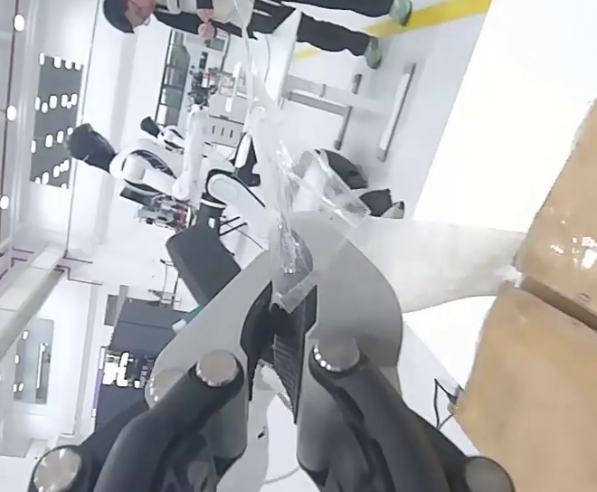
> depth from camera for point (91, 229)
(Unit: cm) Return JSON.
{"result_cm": 654.7}
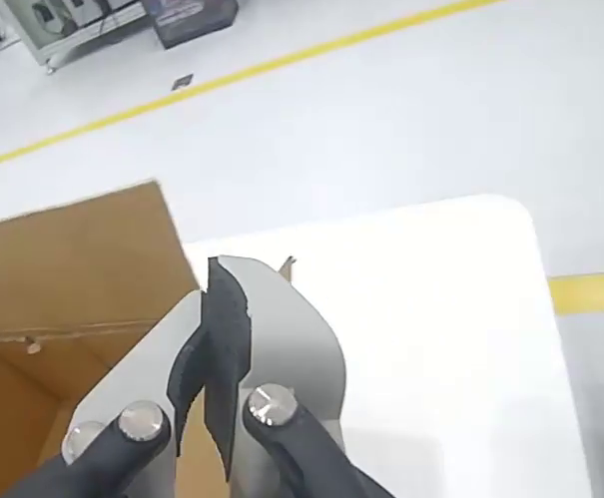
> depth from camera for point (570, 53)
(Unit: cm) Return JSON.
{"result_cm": 174.5}
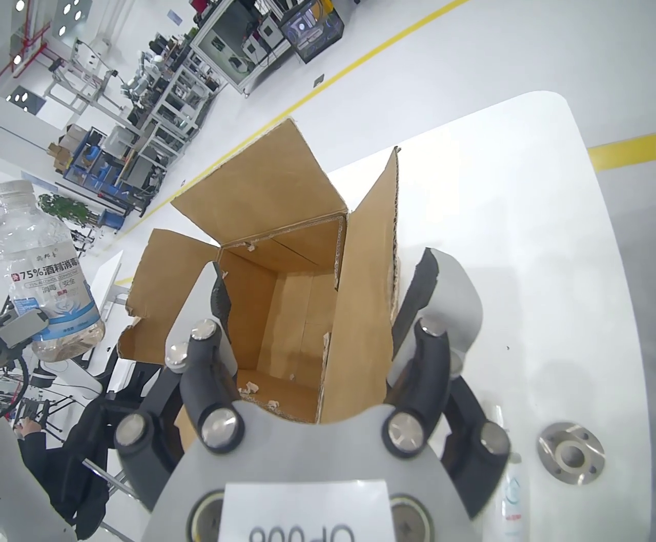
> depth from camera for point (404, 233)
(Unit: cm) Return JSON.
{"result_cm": 41.7}
